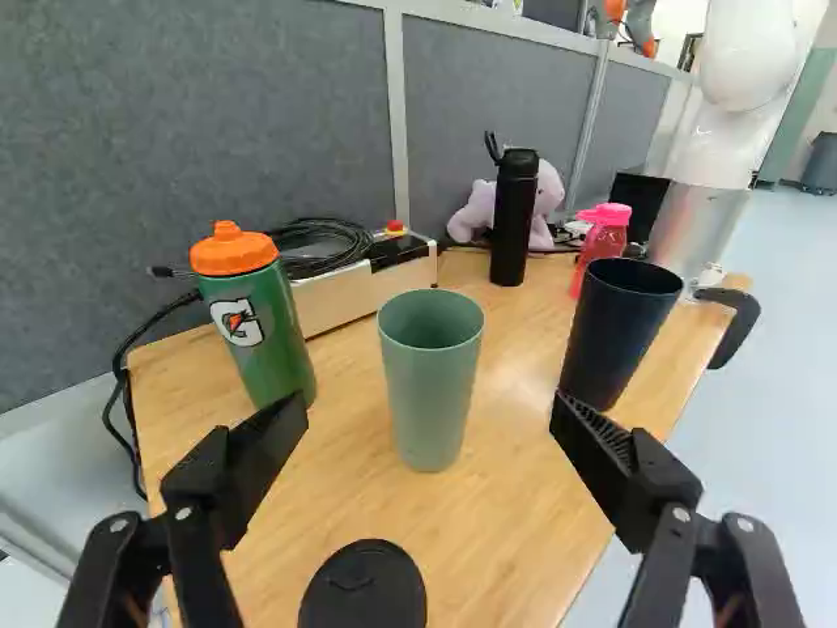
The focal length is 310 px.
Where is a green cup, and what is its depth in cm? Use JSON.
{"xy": [429, 380], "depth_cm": 23.2}
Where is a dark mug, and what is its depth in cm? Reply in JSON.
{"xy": [614, 332], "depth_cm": 31.1}
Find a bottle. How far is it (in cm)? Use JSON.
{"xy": [268, 332], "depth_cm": 30.0}
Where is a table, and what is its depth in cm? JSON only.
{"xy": [484, 538], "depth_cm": 26.6}
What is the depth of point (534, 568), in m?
0.25
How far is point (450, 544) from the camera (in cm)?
26.2
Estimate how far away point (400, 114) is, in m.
0.62
